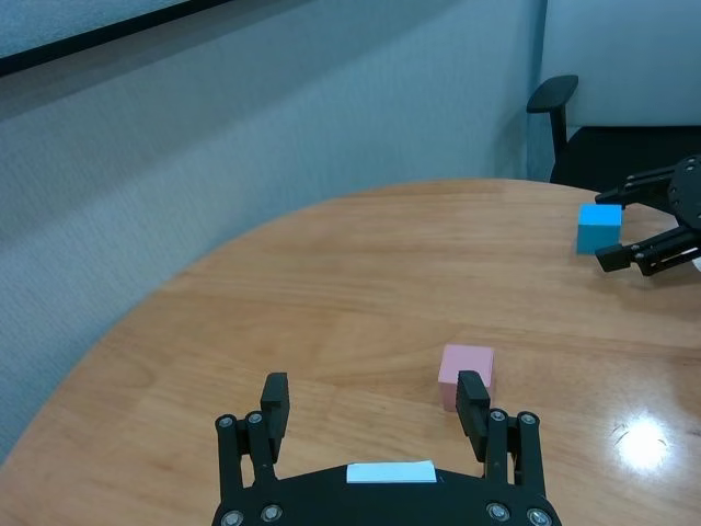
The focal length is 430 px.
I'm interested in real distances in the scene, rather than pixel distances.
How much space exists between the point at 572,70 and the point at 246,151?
1.014 metres

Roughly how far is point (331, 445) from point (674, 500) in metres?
0.182

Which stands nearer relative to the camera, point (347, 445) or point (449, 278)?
point (347, 445)

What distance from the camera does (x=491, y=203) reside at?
1.477ft

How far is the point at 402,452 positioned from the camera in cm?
26.1

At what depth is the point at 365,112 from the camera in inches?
27.59

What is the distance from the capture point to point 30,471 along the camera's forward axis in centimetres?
32.2

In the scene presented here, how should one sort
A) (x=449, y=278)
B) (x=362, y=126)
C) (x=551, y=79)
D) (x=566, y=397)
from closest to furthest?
(x=566, y=397)
(x=449, y=278)
(x=362, y=126)
(x=551, y=79)

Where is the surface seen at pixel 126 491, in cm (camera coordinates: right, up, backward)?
(-14.8, -15.1, -28.7)

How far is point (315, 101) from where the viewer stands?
61.3 centimetres

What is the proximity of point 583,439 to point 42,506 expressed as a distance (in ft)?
1.160

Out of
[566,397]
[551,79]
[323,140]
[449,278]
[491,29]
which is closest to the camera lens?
[566,397]

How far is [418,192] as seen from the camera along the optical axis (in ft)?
1.663

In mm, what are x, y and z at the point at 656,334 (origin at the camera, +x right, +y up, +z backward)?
(204, -44, -279)

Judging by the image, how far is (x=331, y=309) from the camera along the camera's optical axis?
383mm

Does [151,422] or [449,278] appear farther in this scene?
[449,278]

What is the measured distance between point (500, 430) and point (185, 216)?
17.51 inches

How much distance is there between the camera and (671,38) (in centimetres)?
100.5

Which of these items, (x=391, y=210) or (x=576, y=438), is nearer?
(x=576, y=438)

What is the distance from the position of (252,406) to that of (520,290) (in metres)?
0.226

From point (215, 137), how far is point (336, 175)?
22.7cm

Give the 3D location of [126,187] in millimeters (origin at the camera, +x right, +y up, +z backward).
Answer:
(-225, 82, -439)

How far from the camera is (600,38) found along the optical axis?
106.6 centimetres
